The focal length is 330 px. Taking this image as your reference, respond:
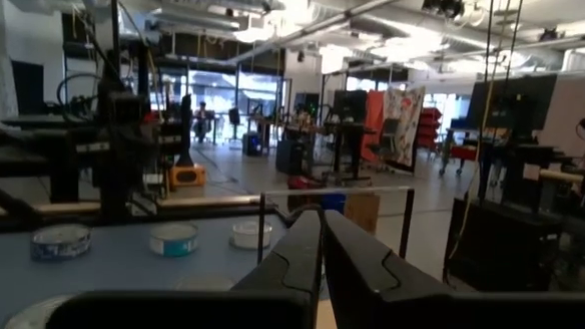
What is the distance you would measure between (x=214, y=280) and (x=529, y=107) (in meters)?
3.01

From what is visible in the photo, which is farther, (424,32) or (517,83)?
(424,32)

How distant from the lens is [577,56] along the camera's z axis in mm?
4979

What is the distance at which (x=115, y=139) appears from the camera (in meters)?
0.51

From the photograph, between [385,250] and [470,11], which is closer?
[385,250]

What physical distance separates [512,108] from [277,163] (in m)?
3.25

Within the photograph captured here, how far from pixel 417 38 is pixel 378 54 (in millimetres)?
641

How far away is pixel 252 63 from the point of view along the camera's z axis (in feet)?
17.88

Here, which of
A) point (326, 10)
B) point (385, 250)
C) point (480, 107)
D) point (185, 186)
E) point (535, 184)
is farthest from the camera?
point (326, 10)

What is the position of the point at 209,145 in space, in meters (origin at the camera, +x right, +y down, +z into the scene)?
(-1.391, -0.307, 5.448)

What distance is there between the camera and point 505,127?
2.73 metres

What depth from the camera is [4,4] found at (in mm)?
4214

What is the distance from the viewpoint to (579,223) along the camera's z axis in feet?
6.64

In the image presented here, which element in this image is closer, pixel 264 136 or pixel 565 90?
pixel 565 90

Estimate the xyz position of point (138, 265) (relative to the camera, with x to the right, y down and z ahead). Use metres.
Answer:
(-0.251, 0.164, 0.520)

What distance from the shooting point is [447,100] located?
5134 millimetres

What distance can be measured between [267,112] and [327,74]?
1.16 meters

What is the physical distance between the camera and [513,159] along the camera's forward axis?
2661 millimetres

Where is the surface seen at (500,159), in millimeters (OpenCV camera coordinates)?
(1734, -37, 2719)

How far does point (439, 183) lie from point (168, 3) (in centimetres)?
491.3

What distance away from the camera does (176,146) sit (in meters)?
0.60

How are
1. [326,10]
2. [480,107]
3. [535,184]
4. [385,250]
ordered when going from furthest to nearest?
[326,10]
[480,107]
[535,184]
[385,250]

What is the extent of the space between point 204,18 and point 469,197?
436.5cm
